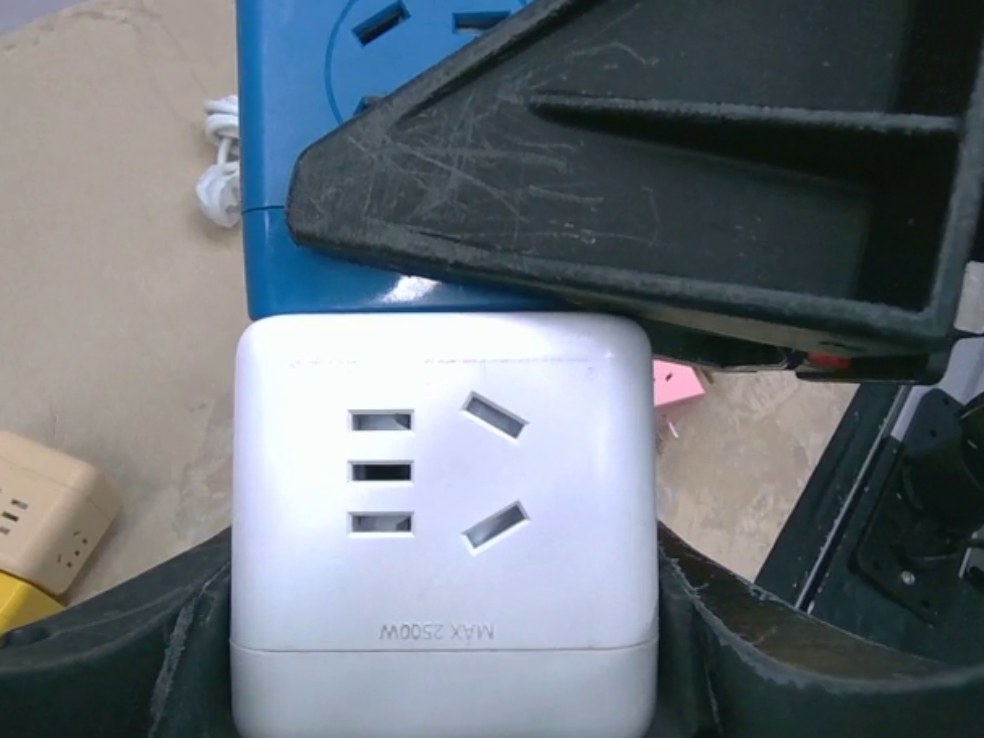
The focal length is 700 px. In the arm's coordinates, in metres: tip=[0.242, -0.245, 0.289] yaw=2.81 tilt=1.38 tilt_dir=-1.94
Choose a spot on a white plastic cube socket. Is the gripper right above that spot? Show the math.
White plastic cube socket: pixel (447, 594)
Going straight down, the gripper lands at: (462, 503)
Gap right in the picture ≈ -0.009 m
Gap up in the picture ≈ -0.033 m
Picture right, in the arm's axes = (cos(yaw), sin(yaw)) = (cos(2.81), sin(2.81)) = (-0.946, 0.326)
Picture up, in the arm's axes = (-sin(yaw), cos(yaw)) = (-0.326, -0.946)
Move = gap right · picture right + gap up · picture up = -0.009 · (-0.946, 0.326) + (-0.033) · (-0.326, -0.946) = (0.019, 0.028) m
Goal = tip + move = (0.242, -0.245) + (0.019, 0.028) = (0.261, -0.217) m
Length of the move = √(0.019² + 0.028²) = 0.034 m
Lined up (within 0.02 m)? 0.034 ≥ 0.02, so no
